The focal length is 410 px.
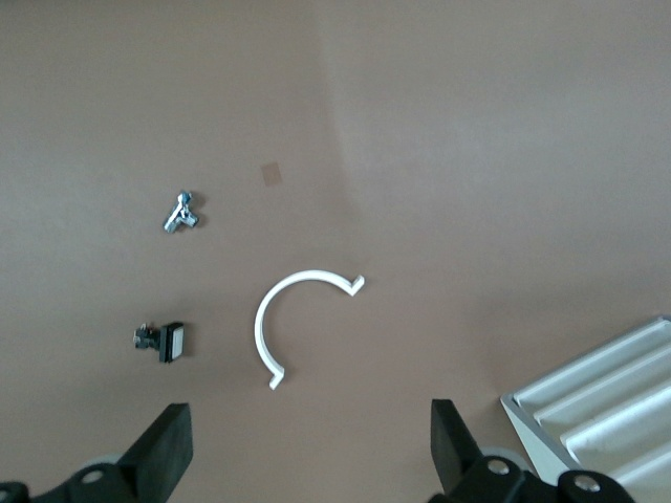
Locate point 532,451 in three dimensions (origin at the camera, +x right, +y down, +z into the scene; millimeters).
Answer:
(269, 271, 560)

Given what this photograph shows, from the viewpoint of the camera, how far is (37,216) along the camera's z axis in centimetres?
54.8

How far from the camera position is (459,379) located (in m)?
0.596

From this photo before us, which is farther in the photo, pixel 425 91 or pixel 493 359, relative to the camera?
pixel 493 359

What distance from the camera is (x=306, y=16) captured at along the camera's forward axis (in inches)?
21.40

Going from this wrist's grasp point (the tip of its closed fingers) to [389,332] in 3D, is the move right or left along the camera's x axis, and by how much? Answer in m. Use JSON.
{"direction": "right", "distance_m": 0.083}

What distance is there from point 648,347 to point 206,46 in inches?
29.14

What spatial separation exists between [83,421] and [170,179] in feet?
1.204

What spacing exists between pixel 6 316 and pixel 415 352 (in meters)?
0.575

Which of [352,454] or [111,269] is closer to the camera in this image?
[111,269]

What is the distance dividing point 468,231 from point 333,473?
406 mm

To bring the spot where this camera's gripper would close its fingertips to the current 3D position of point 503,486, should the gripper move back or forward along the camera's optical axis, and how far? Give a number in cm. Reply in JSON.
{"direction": "back", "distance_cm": 6.8}

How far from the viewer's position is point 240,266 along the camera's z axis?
1.859ft

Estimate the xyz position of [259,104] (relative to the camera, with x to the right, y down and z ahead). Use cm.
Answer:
(-10.8, -20.6, 55.0)

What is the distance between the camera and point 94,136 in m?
0.543

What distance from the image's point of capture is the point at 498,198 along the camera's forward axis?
1.890 feet

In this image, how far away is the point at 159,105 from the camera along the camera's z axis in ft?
1.784

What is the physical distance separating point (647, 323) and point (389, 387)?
0.396 metres

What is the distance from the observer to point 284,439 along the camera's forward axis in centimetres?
59.1

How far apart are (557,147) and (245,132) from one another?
438 mm

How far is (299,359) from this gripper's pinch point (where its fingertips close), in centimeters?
42.9

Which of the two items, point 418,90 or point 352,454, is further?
point 352,454

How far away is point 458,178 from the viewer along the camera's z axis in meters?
0.571

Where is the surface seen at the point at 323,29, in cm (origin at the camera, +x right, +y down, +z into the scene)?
(-2.1, -30.6, 54.6)

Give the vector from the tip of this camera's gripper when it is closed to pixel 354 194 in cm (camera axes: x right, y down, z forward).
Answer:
(3.3, -14.8, 40.2)
